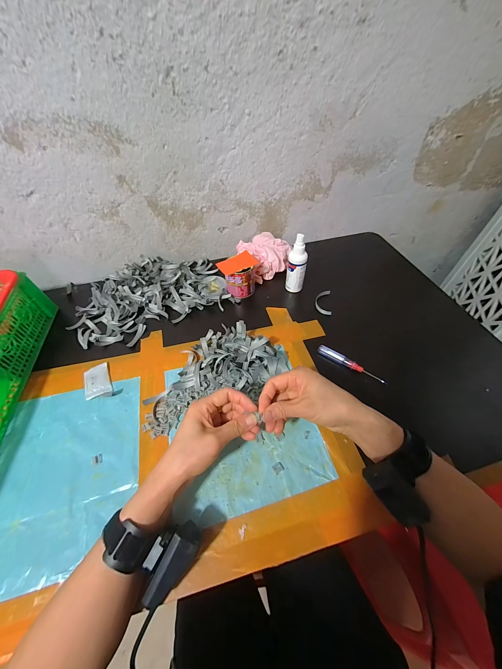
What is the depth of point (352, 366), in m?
0.408
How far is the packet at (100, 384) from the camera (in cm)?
40.9
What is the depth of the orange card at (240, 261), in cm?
49.9
